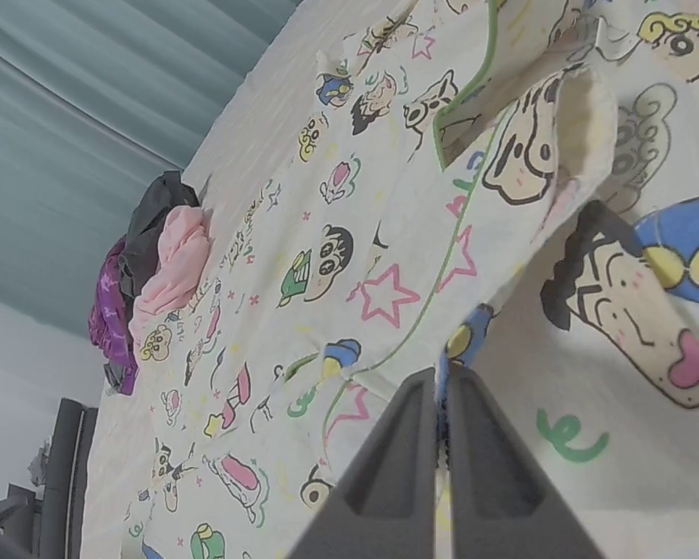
Which one is farther, camera-wise: the spot at (124,396) or the spot at (102,85)? Tell me briefly.
Answer: The more distant is the spot at (102,85).
The spot at (596,28) from the spot at (584,105), distance, in cm? Tell me briefly.
Answer: ~8.5 cm
How far would I have to move to get from the spot at (124,396) to the spot at (494,249) in a straight line, in cm? Tell me briefly.
Answer: approx 92.3 cm
camera to the spot at (596,28) distance pls
Give it in cm. Tell me briefly.
Answer: I'd estimate 12.0 cm.
What's farther from the viewpoint: the spot at (209,58) or the spot at (584,105)? Tell me briefly.
Answer: The spot at (209,58) is farther.
